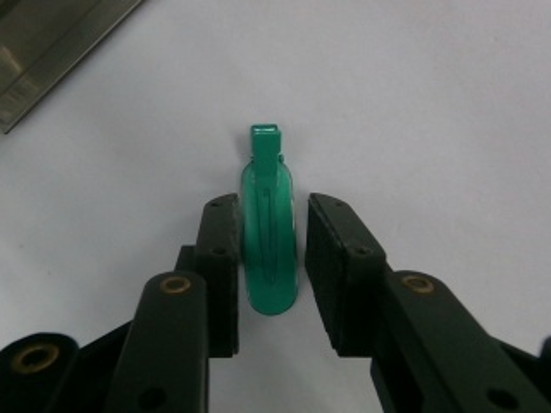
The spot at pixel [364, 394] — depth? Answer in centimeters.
About 11.6 centimeters.
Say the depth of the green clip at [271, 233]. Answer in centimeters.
Somewhere near 9.1 centimeters.
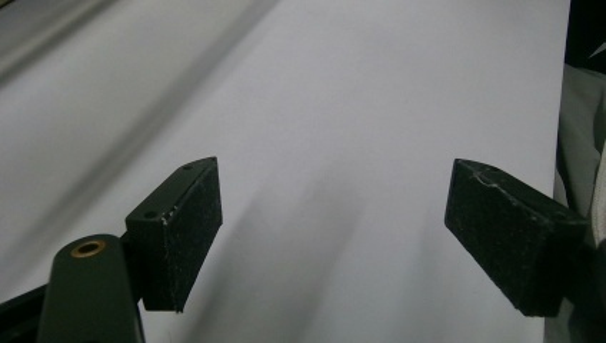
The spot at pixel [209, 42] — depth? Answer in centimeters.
About 17.1 centimeters.
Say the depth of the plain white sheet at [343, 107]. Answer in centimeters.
Somewhere near 16.6 centimeters.
